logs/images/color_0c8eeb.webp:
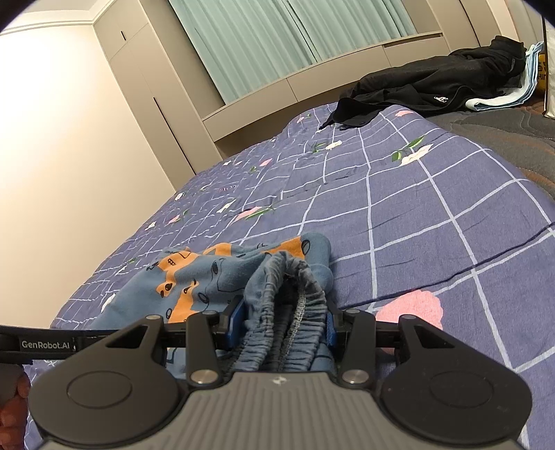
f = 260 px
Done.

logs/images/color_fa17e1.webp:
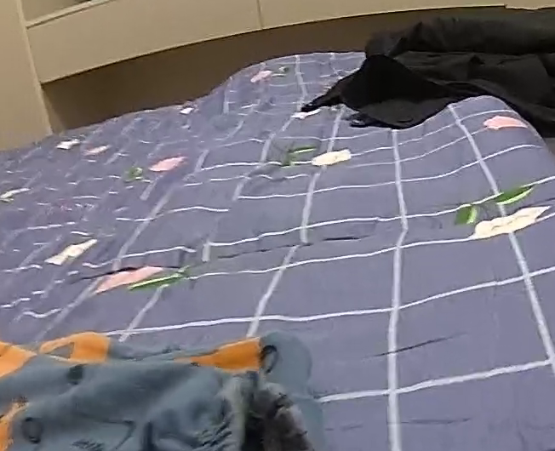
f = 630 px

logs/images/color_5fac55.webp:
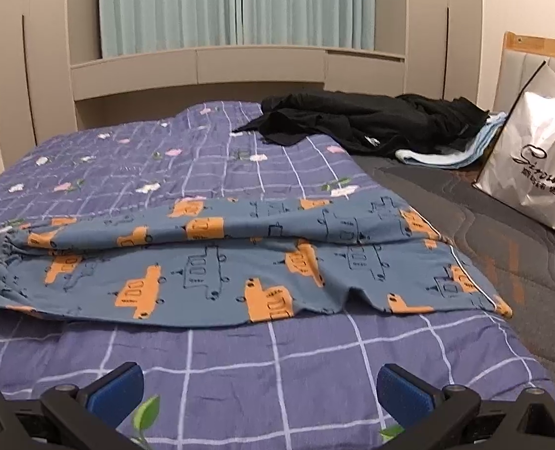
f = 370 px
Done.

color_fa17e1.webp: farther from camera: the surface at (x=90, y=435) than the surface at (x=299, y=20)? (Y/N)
N
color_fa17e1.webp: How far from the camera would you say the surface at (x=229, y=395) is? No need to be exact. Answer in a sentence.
It's roughly 18 centimeters from the lens.
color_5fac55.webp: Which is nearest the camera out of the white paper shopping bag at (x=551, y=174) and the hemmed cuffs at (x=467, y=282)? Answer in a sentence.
The nearer one is the hemmed cuffs.
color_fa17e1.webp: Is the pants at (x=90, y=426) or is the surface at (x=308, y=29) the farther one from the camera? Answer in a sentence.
The surface at (x=308, y=29) is farther.
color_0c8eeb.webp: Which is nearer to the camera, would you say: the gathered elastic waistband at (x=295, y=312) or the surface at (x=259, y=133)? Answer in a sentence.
The gathered elastic waistband at (x=295, y=312) is closer.
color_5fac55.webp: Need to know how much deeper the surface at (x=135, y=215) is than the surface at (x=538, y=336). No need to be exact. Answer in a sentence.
The gap is 17 centimeters.
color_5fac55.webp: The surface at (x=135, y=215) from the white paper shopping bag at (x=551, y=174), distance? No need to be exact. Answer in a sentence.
It comes to 77 centimeters.
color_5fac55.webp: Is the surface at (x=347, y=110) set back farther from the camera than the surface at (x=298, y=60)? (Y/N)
N
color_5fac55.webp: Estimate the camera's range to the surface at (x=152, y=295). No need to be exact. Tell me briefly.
Roughly 34 centimeters from the viewpoint.
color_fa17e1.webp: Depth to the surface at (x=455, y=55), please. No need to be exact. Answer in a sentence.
It's about 83 centimeters away.
